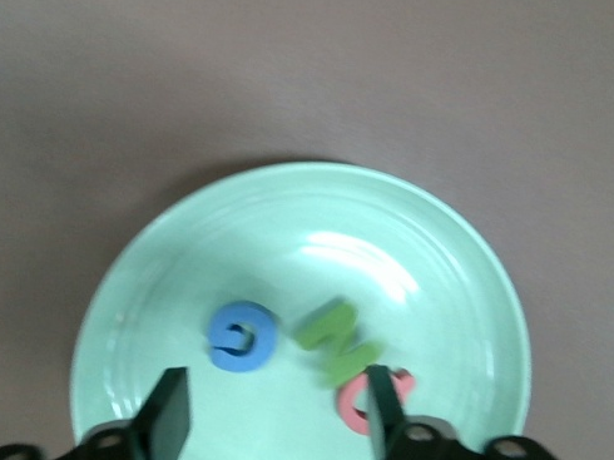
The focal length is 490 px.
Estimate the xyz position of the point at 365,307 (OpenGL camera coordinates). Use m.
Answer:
(0.027, -0.036, -0.229)

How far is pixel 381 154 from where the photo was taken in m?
0.223

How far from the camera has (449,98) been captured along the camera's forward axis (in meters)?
0.223

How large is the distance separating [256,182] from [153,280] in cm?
6.1

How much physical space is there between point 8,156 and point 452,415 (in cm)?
23.5

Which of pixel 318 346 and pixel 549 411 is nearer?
pixel 318 346

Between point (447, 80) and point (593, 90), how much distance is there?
75 millimetres

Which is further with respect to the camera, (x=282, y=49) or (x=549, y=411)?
(x=549, y=411)

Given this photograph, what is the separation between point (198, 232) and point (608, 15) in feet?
0.716

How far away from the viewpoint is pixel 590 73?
230 mm

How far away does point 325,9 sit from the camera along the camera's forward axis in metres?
0.211

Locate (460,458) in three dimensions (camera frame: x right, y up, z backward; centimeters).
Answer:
(3.5, -5.2, -11.2)

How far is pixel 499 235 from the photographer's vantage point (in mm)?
236

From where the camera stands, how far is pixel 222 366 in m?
0.219

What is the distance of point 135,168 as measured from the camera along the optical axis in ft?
0.692

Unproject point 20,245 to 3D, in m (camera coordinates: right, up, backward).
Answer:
(-0.124, -0.006, -0.210)

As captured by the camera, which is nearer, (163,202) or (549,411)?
(163,202)

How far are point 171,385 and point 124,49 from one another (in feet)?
0.465

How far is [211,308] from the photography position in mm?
219

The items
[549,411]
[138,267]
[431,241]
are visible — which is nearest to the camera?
[138,267]

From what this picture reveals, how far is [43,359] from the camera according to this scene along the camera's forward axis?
0.715ft

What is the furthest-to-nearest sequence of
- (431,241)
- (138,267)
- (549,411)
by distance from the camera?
(549,411)
(431,241)
(138,267)
